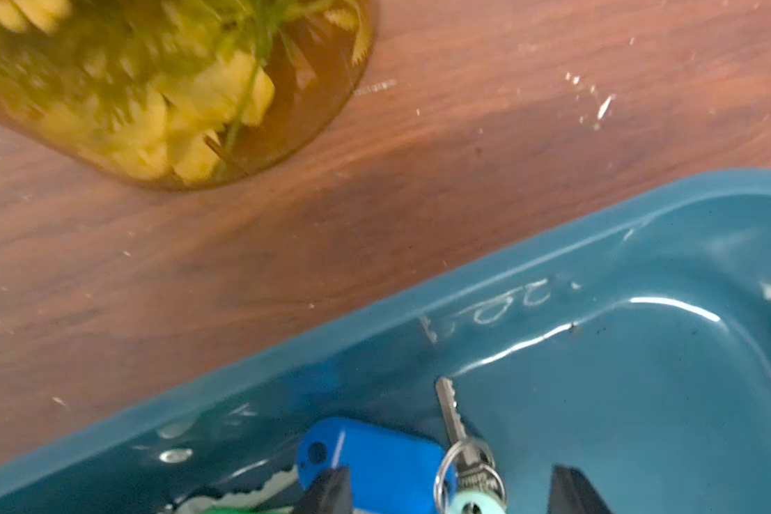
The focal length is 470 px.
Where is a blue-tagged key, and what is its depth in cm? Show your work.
Location: (394, 462)
Edges: (299, 449), (434, 487)
Apparent span = sqrt((434 - 299)^2 + (487 - 449)^2) = 140 px
Actual span ≈ 4.1 cm
Depth = focal length * actual span / apparent span = 470 * 4.1 / 140 = 13.8 cm
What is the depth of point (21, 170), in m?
0.178
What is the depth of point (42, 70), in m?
0.100
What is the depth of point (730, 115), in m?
0.177
